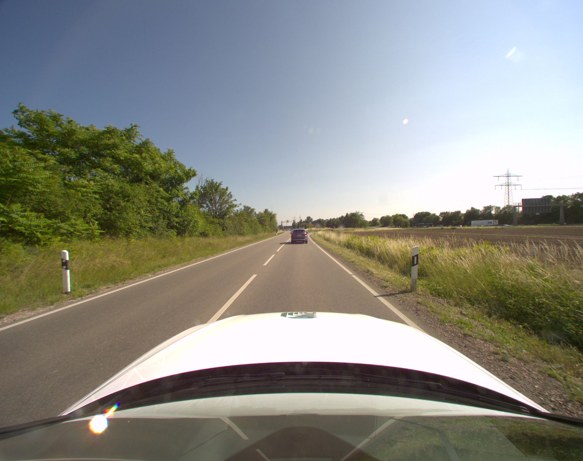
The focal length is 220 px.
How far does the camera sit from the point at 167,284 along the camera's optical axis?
6.20 meters

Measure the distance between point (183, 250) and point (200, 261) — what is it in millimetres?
2159

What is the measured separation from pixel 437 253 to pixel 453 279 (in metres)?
1.32

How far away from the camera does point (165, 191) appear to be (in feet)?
56.2

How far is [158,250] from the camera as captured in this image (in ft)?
42.3

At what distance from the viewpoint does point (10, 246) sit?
6.95m

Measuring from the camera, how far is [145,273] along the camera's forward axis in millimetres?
8242

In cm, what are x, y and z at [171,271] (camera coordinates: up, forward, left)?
(-159, 841, 478)

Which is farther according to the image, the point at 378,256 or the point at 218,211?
the point at 218,211

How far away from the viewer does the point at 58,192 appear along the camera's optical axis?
9.33m

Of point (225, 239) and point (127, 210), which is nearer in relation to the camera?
point (127, 210)

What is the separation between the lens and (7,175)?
292 inches

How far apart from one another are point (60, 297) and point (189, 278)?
2.83 metres

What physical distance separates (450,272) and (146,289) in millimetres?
8234

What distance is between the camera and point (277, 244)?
23090 millimetres

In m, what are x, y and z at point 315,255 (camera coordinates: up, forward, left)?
(-1.51, 12.87, -1.19)

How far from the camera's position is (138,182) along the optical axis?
1600 centimetres

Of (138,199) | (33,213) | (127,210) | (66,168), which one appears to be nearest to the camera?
(33,213)

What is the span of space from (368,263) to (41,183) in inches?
548

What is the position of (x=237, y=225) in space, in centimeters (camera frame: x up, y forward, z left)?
(60, 3300, 883)

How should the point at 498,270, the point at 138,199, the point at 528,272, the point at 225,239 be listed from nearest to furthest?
the point at 498,270, the point at 528,272, the point at 138,199, the point at 225,239

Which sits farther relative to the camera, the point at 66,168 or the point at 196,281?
the point at 66,168

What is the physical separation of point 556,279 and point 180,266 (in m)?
11.5
